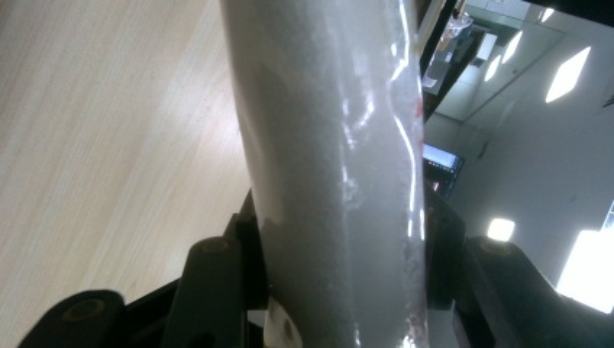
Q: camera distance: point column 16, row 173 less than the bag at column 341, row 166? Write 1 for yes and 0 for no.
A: 0
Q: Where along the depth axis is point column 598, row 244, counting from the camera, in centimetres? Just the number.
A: 231.4
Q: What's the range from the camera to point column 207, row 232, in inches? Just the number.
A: 15.4
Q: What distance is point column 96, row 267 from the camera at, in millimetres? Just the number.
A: 231
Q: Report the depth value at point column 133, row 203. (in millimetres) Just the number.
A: 241
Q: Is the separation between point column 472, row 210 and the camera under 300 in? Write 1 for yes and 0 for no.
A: 1
